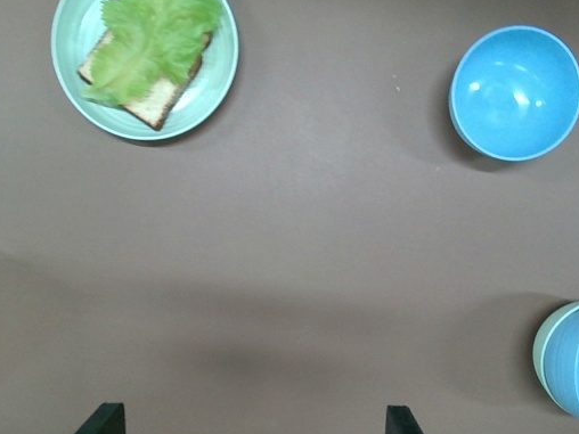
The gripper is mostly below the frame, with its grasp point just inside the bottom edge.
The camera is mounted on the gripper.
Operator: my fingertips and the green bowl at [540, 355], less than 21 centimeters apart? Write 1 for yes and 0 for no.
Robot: 0
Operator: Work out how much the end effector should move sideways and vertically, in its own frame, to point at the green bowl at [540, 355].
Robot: right 29.0 centimeters, down 8.3 centimeters
